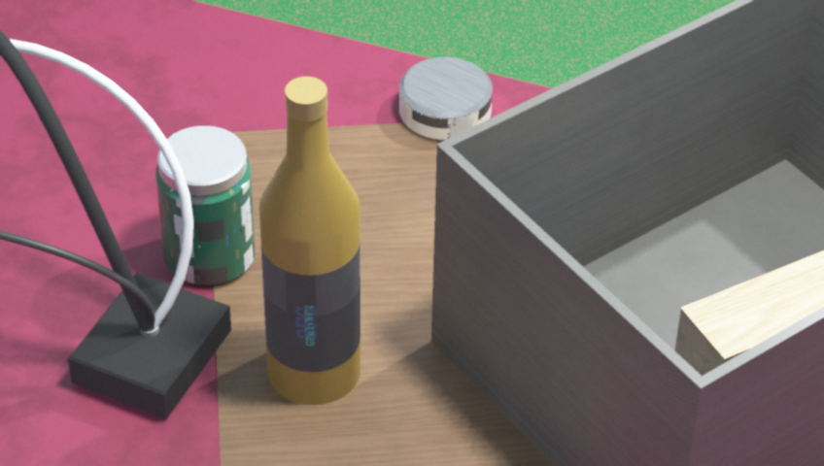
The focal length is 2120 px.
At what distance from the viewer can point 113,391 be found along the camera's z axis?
1.70 metres

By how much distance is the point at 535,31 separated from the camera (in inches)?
129.32

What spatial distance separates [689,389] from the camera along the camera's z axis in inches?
56.80

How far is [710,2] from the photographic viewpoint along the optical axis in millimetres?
3342

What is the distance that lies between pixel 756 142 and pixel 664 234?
0.390 feet

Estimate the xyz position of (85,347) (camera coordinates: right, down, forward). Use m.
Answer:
(-0.262, 0.092, 1.700)

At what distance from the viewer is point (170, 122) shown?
1946mm

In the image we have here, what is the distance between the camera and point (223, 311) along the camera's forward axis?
173.2 centimetres

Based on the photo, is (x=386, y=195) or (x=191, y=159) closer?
(x=191, y=159)

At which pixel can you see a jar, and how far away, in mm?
(212, 205), 1726 mm

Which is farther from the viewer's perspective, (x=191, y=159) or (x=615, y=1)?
(x=615, y=1)

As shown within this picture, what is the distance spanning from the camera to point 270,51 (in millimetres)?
2021

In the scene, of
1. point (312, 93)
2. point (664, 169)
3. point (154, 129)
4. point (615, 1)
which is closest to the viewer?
point (312, 93)

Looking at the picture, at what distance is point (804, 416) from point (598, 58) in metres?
1.73

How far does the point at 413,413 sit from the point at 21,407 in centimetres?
31.4

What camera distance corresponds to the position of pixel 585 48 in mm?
3258

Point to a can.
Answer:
(444, 97)

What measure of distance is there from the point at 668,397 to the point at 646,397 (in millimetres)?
28

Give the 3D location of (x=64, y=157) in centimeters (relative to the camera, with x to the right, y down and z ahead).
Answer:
(-26.1, -5.7, 159.3)
